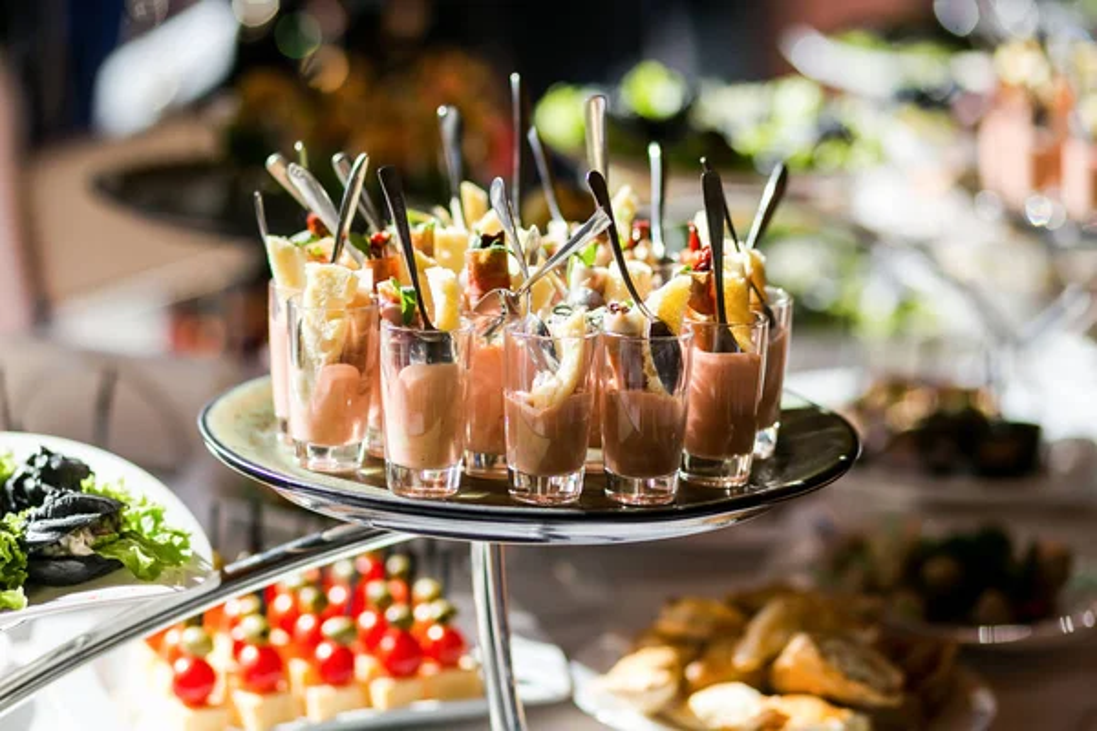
distance camera the shot glass at (549, 413)
35.9 inches.
distance camera the metal spoon at (655, 324)
36.4 inches.
distance camera the green salad leaf at (141, 534)
37.1 inches.
distance camera the round glass tray at (505, 516)
34.5 inches.
distance camera the spoon handle at (403, 233)
36.0 inches.
distance camera pixel (593, 596)
54.8 inches.
I need to know which is nearer the camera, pixel (600, 609) or pixel (534, 435).
Pixel (534, 435).
What distance separates pixel (328, 625) from the camera?
48.0 inches.
